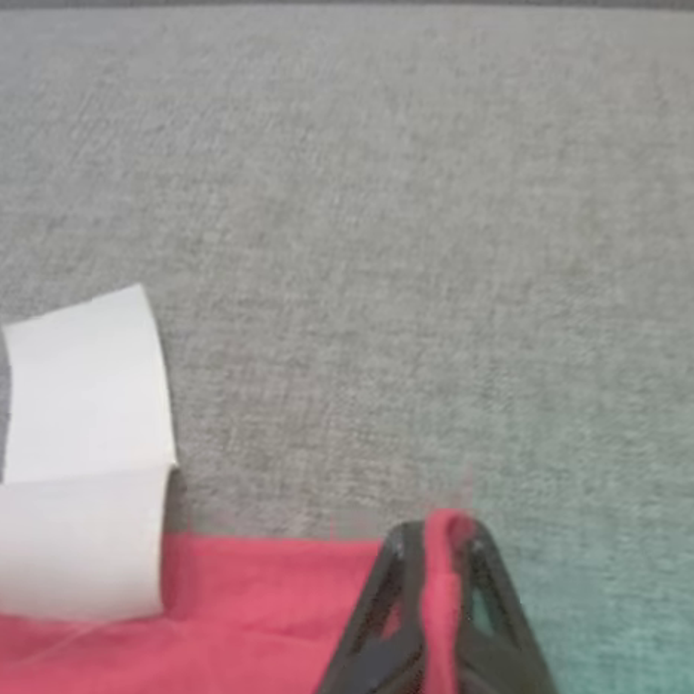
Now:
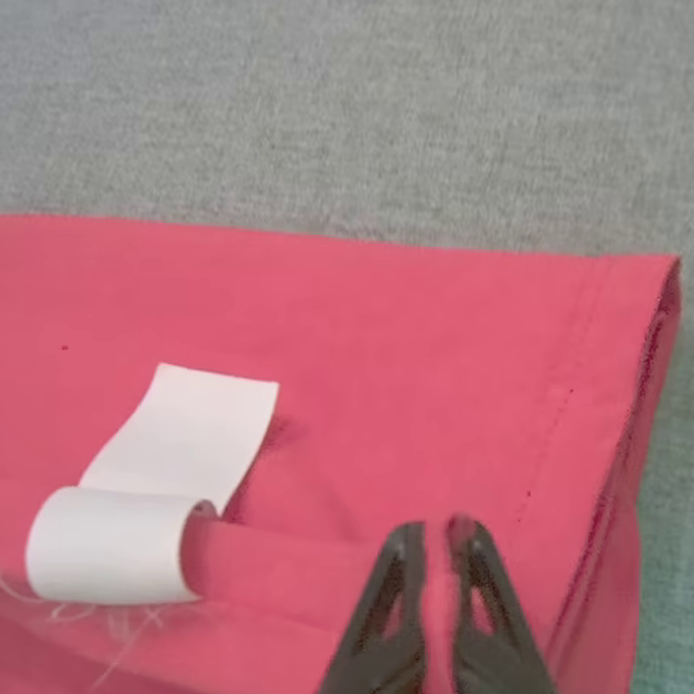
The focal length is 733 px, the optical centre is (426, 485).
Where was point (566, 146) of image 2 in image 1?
hidden
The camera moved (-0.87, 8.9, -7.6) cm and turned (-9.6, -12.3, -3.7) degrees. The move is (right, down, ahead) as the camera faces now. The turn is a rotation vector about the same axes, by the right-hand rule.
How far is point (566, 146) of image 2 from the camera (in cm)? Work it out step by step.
Match in image 1: hidden, so can't triangulate
Depth by eye ~ 17.3 cm
